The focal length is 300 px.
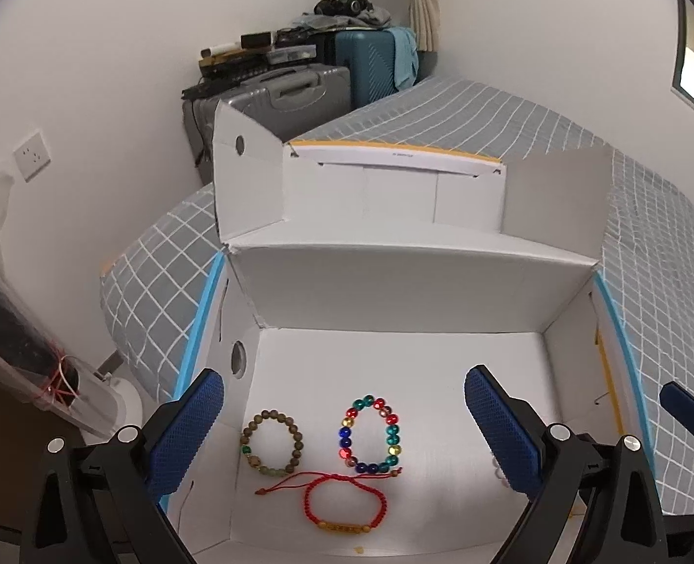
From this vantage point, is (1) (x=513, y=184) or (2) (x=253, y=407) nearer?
(2) (x=253, y=407)

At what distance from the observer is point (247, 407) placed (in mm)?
249

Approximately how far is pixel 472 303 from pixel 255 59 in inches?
31.46

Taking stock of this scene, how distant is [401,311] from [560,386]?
0.20m

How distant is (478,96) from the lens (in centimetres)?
83.8

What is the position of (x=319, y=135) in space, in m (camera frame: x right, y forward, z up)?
(-0.063, 0.633, 0.337)

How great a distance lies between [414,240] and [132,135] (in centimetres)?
77.5

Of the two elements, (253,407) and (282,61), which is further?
(282,61)

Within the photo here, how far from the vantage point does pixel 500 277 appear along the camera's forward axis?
0.750 ft

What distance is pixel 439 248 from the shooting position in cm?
21.0

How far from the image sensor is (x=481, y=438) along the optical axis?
22.9 cm

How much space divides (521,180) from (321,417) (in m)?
0.39

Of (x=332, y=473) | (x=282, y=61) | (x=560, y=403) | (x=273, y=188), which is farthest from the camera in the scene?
(x=282, y=61)

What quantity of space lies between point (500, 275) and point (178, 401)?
237mm

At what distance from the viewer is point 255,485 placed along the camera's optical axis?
20.3 centimetres

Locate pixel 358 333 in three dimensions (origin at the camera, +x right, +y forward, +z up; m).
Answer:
(0.012, 0.299, -0.052)

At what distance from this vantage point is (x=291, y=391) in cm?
26.0

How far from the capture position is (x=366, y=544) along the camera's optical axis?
0.17 meters

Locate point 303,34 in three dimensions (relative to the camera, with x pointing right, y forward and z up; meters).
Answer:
(-0.127, 0.660, 0.733)

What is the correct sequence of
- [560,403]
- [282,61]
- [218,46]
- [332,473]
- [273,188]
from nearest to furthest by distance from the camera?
[332,473], [560,403], [273,188], [218,46], [282,61]

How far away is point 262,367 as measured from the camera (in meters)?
0.27

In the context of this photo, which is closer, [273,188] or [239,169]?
[239,169]

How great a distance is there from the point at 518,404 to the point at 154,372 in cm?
34.9
